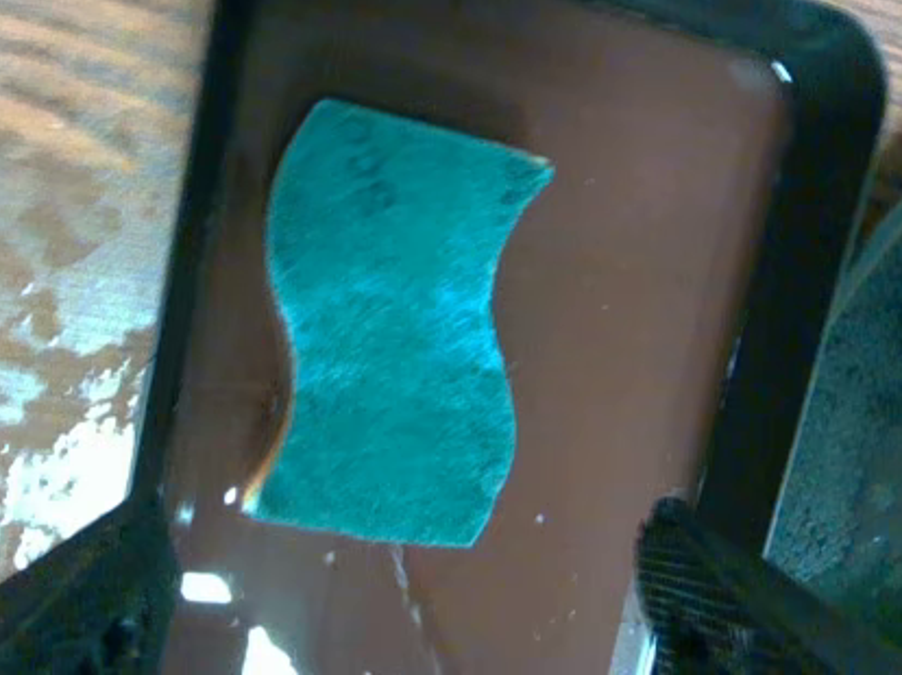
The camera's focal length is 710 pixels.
TCP approach offset of the green sponge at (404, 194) (centimeters)	10.8
TCP vertical move in camera frame for the green sponge	up
